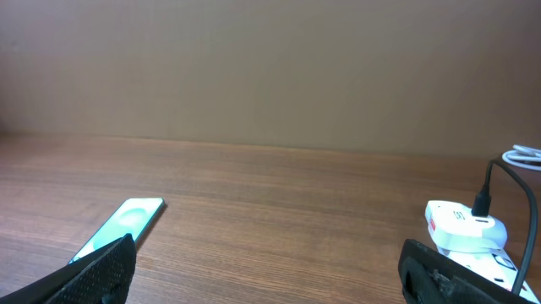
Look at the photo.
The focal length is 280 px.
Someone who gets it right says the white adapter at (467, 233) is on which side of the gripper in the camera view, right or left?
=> right
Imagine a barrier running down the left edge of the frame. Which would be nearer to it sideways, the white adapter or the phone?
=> the phone
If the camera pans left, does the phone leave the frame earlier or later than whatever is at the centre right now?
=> later
